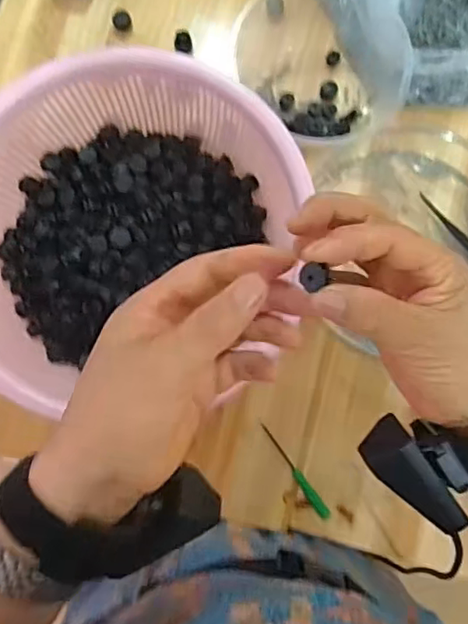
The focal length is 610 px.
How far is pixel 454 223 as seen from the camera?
0.55 metres

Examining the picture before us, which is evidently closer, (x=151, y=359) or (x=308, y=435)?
(x=151, y=359)

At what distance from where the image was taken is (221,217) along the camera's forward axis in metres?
0.52

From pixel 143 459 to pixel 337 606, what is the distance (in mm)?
174

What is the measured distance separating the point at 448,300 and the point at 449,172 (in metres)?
0.30

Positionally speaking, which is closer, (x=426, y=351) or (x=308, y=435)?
(x=426, y=351)

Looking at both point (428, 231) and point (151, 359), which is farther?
point (428, 231)

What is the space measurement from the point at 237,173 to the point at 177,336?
0.30m

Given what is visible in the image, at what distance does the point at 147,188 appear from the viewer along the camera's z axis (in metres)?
0.52

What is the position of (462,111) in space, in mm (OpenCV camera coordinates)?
(215, -188, 550)

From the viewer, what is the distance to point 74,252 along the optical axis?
19.60 inches

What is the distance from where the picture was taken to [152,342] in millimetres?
273

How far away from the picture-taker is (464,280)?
0.29 m

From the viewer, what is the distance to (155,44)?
22.35 inches

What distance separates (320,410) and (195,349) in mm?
290

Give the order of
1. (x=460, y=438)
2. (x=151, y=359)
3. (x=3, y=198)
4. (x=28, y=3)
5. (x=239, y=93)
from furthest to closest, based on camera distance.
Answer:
(x=28, y=3) → (x=3, y=198) → (x=239, y=93) → (x=460, y=438) → (x=151, y=359)

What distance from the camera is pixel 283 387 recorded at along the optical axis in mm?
539

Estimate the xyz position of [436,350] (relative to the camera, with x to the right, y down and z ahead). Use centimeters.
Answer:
(9.6, 1.8, 28.5)

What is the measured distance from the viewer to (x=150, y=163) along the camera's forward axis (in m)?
0.53

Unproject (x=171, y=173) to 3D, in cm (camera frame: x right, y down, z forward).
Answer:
(-5.3, -11.9, 52.2)

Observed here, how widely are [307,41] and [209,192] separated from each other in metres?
0.18

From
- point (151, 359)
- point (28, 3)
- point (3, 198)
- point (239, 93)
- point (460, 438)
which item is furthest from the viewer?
point (28, 3)

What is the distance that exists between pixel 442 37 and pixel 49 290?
0.42 m
